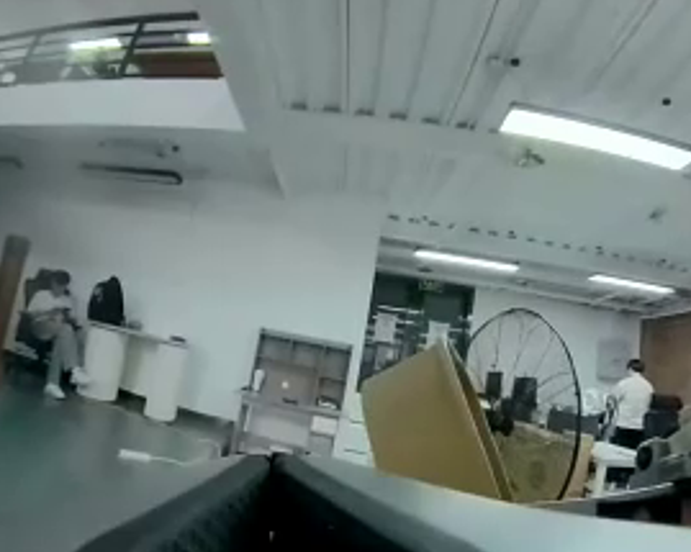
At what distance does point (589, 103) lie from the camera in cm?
244.8

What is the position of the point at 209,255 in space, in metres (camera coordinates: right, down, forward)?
(-1.495, -0.229, 4.100)

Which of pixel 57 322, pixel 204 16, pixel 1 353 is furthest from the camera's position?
pixel 57 322

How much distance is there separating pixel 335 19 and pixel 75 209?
3.964 meters

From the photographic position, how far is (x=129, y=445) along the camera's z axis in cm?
249.1

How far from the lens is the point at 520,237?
500.5 centimetres

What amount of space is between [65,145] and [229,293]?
279.8cm

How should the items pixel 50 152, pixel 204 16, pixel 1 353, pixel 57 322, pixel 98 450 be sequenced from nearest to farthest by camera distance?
pixel 204 16 < pixel 98 450 < pixel 1 353 < pixel 57 322 < pixel 50 152

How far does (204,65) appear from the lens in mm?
3330

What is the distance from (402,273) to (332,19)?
13.376ft

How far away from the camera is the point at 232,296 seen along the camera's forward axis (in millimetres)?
4026

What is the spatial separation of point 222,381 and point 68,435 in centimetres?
173.5

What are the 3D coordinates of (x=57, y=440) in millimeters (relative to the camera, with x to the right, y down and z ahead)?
(-1935, 1167, 2104)

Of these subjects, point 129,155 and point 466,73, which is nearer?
point 466,73

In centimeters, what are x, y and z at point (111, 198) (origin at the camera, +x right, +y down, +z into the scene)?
(-283.6, -96.4, 416.0)

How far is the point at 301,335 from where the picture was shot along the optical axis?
3946 mm

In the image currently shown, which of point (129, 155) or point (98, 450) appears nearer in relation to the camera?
point (98, 450)

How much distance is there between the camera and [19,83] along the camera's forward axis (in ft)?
10.926

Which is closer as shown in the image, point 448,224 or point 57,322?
point 57,322

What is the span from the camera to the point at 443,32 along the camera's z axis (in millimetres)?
2090

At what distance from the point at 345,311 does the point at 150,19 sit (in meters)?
3.802

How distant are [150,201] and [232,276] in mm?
1414

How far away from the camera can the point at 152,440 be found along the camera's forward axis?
109.13 inches
